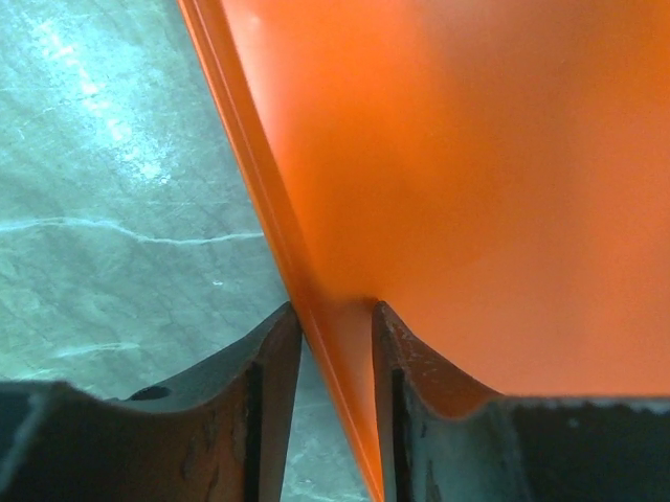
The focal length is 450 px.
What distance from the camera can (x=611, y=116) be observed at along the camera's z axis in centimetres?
13.4

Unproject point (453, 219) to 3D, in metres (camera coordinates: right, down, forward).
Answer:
(0.038, -0.010, 0.142)

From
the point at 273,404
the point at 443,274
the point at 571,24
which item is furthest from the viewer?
the point at 443,274

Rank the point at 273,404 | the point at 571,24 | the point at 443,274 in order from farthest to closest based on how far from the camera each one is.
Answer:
the point at 443,274 > the point at 571,24 > the point at 273,404

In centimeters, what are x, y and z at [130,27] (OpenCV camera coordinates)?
(-5.2, -5.7, 11.6)

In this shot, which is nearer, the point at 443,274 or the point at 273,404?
the point at 273,404

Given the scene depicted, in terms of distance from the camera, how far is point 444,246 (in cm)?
14.5

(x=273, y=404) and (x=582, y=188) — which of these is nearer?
(x=273, y=404)

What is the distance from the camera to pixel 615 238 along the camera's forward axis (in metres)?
0.15

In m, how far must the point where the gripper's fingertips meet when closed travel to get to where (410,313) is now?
0.03

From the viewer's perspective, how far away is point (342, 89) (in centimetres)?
12.4

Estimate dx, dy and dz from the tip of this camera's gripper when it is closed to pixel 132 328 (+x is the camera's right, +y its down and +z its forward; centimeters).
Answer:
(-6.6, 0.7, 0.0)

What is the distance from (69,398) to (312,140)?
104 millimetres

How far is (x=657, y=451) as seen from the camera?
0.101 feet

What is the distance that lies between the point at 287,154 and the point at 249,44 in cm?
3.0

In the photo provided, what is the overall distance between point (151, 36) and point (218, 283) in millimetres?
72

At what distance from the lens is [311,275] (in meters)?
0.14

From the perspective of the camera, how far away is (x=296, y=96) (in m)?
0.12

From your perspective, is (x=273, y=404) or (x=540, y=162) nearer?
(x=273, y=404)

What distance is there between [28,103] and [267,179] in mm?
65

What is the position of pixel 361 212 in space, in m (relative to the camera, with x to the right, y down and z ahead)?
(0.008, -0.012, 0.139)

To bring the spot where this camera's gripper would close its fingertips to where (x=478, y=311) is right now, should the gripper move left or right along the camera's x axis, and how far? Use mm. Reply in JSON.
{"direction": "right", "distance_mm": 50}

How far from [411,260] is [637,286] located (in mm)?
86

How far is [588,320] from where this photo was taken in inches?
6.40

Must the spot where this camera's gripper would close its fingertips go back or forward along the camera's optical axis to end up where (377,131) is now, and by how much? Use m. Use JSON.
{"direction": "back", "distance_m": 0.020}

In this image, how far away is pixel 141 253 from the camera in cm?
14.0

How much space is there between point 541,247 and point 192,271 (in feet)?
0.38
